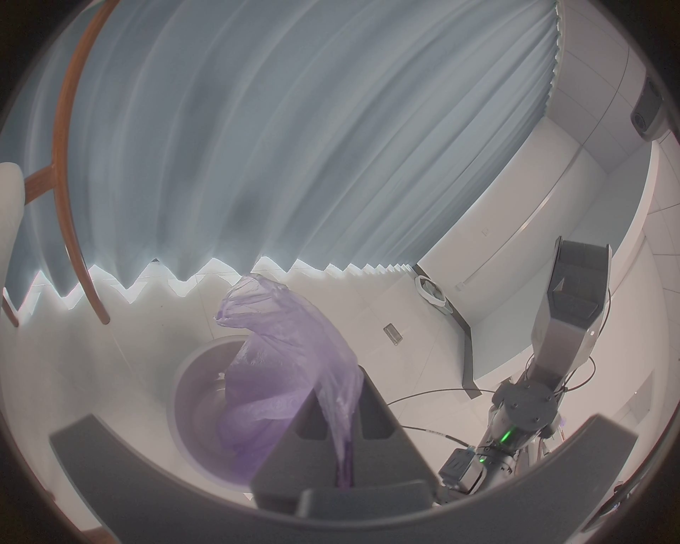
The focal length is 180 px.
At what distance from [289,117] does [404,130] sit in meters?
0.439

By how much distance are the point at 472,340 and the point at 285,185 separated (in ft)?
6.702

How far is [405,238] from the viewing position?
132.1cm

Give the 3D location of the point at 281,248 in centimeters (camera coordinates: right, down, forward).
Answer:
(-24.2, -10.1, 74.5)

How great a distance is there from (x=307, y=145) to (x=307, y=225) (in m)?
0.321

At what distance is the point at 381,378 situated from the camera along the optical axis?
70.2 centimetres

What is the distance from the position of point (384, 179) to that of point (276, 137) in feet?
1.496

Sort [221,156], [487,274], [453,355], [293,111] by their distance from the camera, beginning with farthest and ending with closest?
[487,274], [453,355], [293,111], [221,156]

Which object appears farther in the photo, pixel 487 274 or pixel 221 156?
pixel 487 274

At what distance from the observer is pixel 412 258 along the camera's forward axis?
6.313 feet

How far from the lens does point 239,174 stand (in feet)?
1.334

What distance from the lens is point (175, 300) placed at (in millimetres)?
432

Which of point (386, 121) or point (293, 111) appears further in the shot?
point (386, 121)

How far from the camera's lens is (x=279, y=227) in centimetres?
68.4

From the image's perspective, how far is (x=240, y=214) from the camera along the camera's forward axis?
49.3 cm

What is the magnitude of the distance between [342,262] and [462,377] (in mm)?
1221

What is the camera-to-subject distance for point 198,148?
0.254 meters

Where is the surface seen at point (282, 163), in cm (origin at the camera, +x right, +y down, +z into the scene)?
(-14.3, -27.7, 41.0)

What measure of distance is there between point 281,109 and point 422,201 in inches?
36.51

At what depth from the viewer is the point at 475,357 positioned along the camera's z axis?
121.2cm

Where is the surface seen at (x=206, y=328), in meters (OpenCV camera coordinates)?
(-0.382, 0.160, 0.445)

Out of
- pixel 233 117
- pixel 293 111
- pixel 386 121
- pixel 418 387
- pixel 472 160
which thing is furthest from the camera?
pixel 472 160

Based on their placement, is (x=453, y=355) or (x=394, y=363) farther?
(x=453, y=355)
